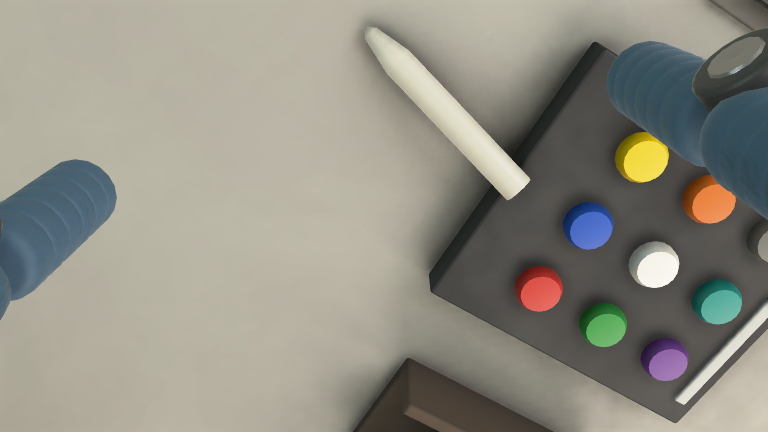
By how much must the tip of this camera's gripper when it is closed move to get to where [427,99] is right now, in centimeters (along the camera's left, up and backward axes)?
(-2.1, 7.3, -18.8)

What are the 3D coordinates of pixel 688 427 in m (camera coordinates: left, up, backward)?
(-0.199, -0.138, -0.462)

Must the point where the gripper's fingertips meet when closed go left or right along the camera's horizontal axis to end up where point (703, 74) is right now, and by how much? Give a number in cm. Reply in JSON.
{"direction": "right", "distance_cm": 4.9}

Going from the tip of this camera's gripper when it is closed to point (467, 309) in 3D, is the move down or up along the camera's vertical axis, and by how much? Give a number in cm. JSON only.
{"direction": "down", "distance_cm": 3.9}

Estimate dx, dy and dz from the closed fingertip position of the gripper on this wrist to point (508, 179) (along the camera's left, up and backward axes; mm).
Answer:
(-62, 33, -189)

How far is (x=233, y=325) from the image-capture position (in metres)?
0.434

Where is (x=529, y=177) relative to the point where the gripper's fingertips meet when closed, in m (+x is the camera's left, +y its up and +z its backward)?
(-0.076, 0.035, -0.204)

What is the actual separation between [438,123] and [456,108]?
12 millimetres

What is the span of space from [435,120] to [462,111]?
0.56 inches

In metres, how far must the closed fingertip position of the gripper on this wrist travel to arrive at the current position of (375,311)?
0.267

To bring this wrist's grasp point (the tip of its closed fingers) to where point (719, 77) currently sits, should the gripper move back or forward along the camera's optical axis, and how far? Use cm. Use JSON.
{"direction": "back", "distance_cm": 6.2}

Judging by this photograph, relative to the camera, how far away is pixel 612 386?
0.423 meters

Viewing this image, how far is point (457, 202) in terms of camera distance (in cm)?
40.0

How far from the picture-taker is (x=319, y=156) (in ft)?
1.280

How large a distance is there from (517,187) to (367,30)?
0.360ft

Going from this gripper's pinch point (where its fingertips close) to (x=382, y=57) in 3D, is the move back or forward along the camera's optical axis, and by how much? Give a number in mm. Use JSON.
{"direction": "forward", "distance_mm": 189}

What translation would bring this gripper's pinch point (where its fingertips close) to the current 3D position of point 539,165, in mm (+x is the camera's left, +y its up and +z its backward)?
(-80, 41, -201)

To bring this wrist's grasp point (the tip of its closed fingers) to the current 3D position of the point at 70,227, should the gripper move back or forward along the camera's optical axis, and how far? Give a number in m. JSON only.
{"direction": "back", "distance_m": 0.031}

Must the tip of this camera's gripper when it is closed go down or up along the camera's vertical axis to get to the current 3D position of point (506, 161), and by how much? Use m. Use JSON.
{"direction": "up", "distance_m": 0.042}

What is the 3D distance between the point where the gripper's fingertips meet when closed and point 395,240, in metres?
0.244
